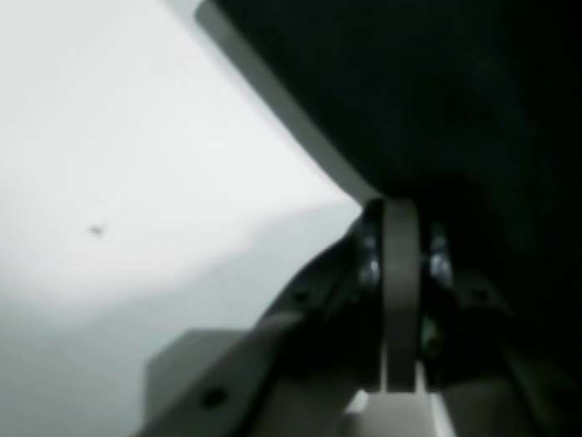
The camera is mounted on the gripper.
depth of point x=522, y=141: 11.1 cm.
3D distance between point x=522, y=141 and point x=320, y=145: 5.4 cm.
point x=64, y=111 z distance from camera: 11.4 cm.
depth of point x=111, y=311: 11.2 cm.
d(point x=324, y=135, point x=96, y=151): 5.1 cm.
straight-line distance point x=111, y=311 to point x=315, y=91: 6.9 cm.
